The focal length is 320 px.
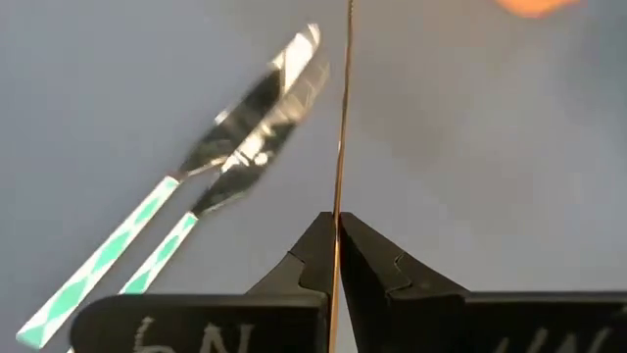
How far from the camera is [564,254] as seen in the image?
6.75 inches

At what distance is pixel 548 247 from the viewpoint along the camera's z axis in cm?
17.2

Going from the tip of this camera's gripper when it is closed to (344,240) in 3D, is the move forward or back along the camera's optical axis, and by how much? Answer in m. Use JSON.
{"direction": "back", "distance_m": 0.019}

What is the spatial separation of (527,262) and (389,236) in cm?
7.7

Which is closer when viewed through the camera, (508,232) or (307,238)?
(307,238)

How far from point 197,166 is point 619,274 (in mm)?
237

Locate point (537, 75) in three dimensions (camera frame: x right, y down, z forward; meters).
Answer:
(0.120, -0.052, 0.167)

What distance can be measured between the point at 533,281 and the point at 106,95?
0.256m

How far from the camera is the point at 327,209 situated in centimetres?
17.4

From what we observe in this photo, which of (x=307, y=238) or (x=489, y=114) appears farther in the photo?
(x=489, y=114)

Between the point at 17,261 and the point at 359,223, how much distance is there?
20.5cm

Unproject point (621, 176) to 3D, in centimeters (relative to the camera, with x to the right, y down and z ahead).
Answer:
(16.6, 0.2, 16.8)

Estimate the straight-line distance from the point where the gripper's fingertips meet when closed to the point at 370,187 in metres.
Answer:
0.069

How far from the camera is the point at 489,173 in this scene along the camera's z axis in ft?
0.561

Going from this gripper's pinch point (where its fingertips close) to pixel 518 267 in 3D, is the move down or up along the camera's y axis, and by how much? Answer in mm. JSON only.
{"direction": "down", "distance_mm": 33}

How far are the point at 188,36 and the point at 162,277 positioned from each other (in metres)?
0.134

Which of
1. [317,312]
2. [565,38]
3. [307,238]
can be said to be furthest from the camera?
[565,38]

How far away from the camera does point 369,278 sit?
7.2 centimetres

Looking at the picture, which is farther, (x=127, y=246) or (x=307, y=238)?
(x=127, y=246)

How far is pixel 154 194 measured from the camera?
0.176 metres

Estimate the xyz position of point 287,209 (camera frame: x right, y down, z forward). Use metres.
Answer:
(-0.013, 0.019, 0.175)

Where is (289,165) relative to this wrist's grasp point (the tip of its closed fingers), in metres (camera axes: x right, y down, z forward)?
(-0.022, -0.023, 0.065)

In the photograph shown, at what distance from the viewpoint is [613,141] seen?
168 millimetres

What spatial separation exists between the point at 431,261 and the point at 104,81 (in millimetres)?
205

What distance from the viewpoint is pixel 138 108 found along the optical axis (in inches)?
6.85

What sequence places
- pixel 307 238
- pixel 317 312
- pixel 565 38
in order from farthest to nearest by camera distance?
1. pixel 565 38
2. pixel 307 238
3. pixel 317 312

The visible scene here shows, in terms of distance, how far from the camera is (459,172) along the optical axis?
171 millimetres
